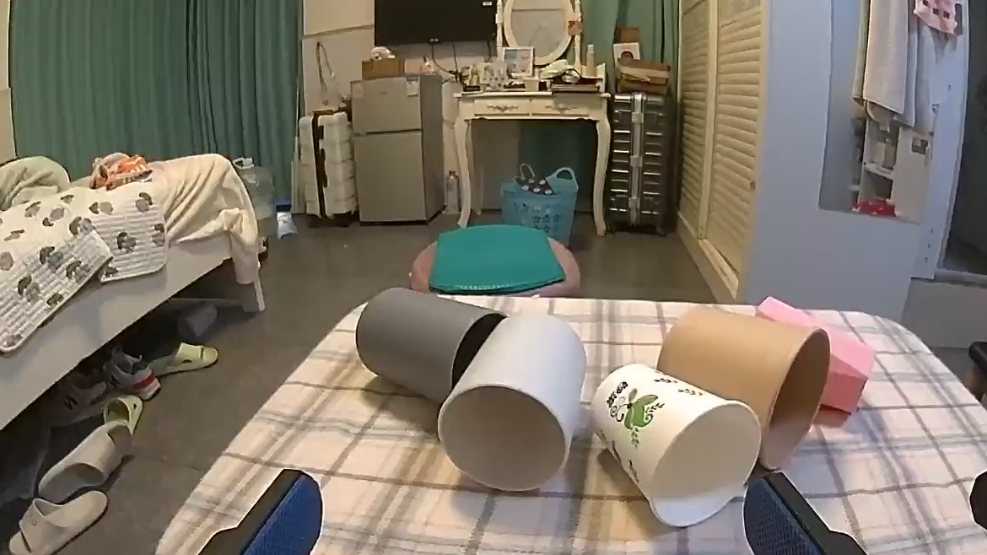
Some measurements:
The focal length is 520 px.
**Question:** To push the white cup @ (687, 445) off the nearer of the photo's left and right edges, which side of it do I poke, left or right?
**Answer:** left

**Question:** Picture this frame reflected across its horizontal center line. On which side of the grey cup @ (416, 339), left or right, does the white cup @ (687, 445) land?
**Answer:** right

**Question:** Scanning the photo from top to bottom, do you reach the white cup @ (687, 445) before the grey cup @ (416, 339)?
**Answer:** no

